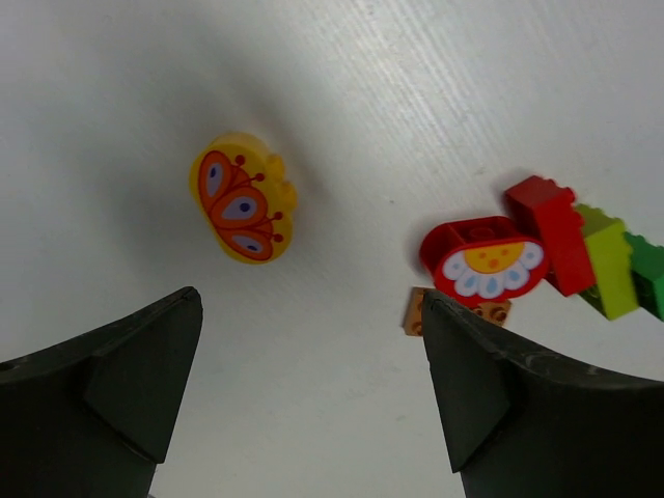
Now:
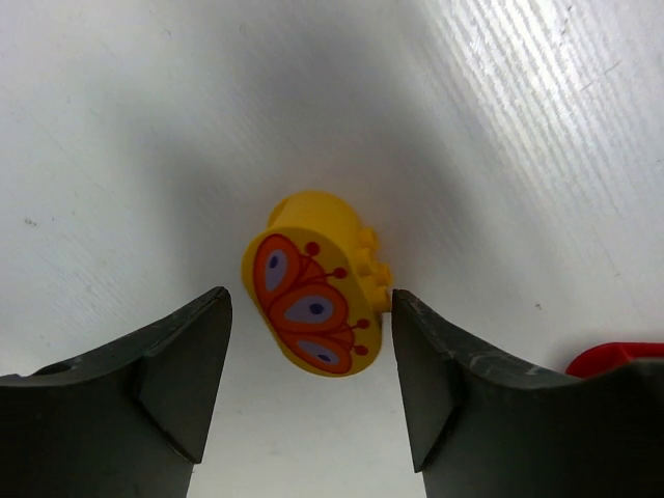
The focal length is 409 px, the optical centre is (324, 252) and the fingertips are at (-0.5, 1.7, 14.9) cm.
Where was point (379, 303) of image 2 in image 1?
[289, 202]
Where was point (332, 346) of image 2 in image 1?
[257, 236]
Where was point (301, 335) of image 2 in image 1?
[234, 231]
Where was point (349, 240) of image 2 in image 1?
[264, 154]
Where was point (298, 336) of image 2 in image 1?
[232, 232]
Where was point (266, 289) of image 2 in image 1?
[207, 195]
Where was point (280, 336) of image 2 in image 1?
[219, 233]
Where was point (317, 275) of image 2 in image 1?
[244, 180]
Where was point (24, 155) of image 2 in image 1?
out of view
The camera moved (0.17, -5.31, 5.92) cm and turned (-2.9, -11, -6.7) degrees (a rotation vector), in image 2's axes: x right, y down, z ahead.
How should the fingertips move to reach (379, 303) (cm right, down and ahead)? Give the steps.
In image 1: (289, 202)
Lens distortion: small
With the camera's turn undone = (289, 202) rotated by (2.9, 11, 6.7) degrees = (375, 181)
Disparity in y = 181 - 303 = -122 px
Pixels from centre = 181 - 252 = -71 px
Depth = (focal length * move down - pixels from centre * move ahead) / disparity = (409 * (-5.31) - (-71) * 5.92) / (-122) = (-2171.79 - (-420.32)) / (-122) = -1751.47 / (-122) = 14.4 cm
Right of the camera = (x - centre x) * depth / focal length = (379 - 324) * 14.4 / 409 = 1.9 cm
Down from the camera = (y - centre y) * depth / focal length = (303 - 252) * 14.4 / 409 = 1.8 cm
Offset = (right, down, depth) - fingertips = (1.9, 1.8, 14.4) - (-0.5, 1.7, 14.9) = (2.4, 0.1, -0.5) cm
Between the fingers? maybe
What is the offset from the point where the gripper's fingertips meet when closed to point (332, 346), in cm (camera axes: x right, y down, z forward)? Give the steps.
In image 1: (257, 236)
Lens distortion: small
With the camera's turn undone = (257, 236) rotated by (2.9, 11, 6.7) degrees = (339, 212)
Disparity in y = 212 - 346 = -134 px
Pixels from centre = 212 - 252 = -40 px
Depth = (focal length * move down - pixels from centre * move ahead) / disparity = (409 * (-5.31) - (-40) * 5.92) / (-134) = (-2171.79 - (-236.8)) / (-134) = -1934.99 / (-134) = 14.4 cm
Right of the camera = (x - centre x) * depth / focal length = (332 - 324) * 14.4 / 409 = 0.3 cm
Down from the camera = (y - centre y) * depth / focal length = (346 - 252) * 14.4 / 409 = 3.3 cm
Offset = (right, down, depth) - fingertips = (0.3, 3.3, 14.4) - (-0.5, 1.7, 14.9) = (0.8, 1.6, -0.5) cm
Between the fingers? yes
